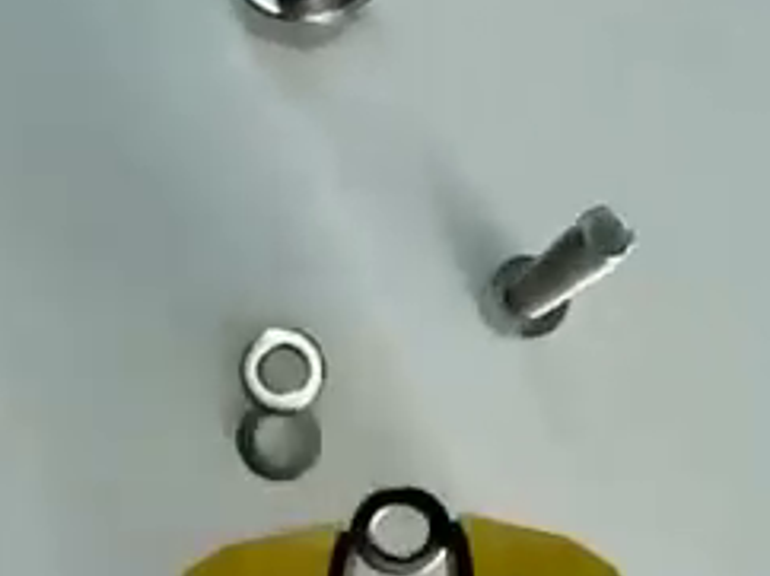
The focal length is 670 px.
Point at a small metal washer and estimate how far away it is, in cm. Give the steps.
Location: (268, 338)
Endpoints: (283, 329), (283, 412)
Span in the image = 412 - 329 = 83 px
True span ≈ 1.9 cm
Distance = focal length * true span / span in the image = 670 * 1.9 / 83 = 15.3 cm
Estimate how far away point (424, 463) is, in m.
0.146
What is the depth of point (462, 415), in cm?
14.9
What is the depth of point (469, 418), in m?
0.149
